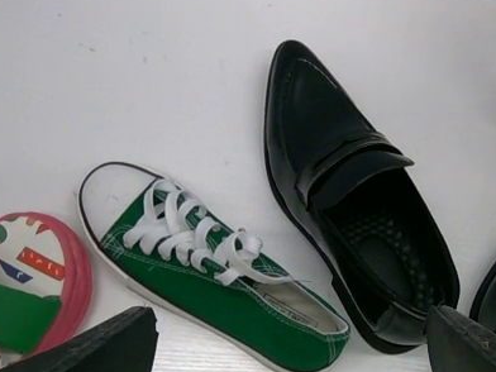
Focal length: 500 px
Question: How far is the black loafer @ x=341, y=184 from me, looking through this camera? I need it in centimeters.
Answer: The range from the camera to the black loafer @ x=341, y=184 is 37.6cm.

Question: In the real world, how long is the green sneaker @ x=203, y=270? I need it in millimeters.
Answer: The estimated length of the green sneaker @ x=203, y=270 is 254mm.

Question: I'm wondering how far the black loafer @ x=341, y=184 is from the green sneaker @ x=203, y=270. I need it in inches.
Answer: Straight-line distance, the green sneaker @ x=203, y=270 to the black loafer @ x=341, y=184: 4.8in.

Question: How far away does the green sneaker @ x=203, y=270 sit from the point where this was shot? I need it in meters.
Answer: From the lens, the green sneaker @ x=203, y=270 is about 0.369m away.

